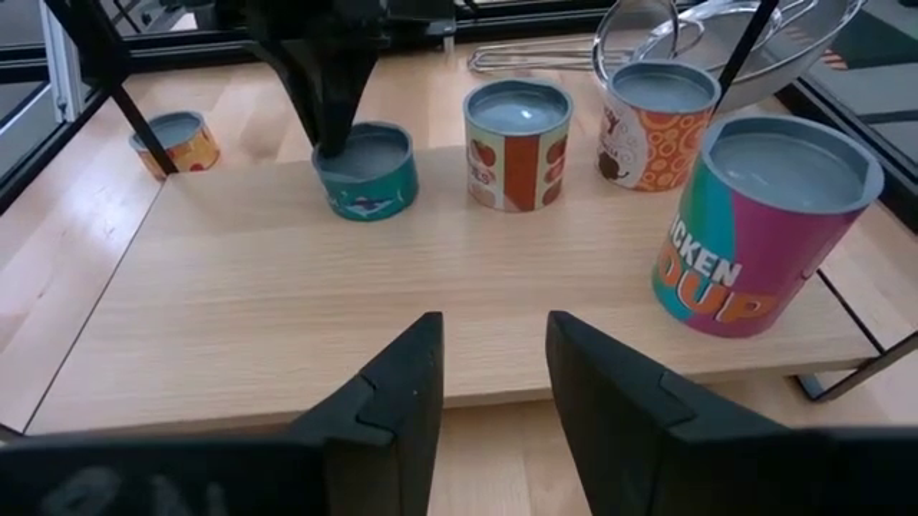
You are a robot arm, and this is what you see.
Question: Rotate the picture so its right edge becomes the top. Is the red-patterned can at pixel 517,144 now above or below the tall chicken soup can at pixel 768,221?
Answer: Below.

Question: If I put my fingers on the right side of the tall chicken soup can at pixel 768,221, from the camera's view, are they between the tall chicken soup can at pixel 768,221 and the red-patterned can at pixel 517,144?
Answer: No.

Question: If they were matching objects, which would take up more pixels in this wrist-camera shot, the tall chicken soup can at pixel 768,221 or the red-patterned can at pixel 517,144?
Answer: The tall chicken soup can.

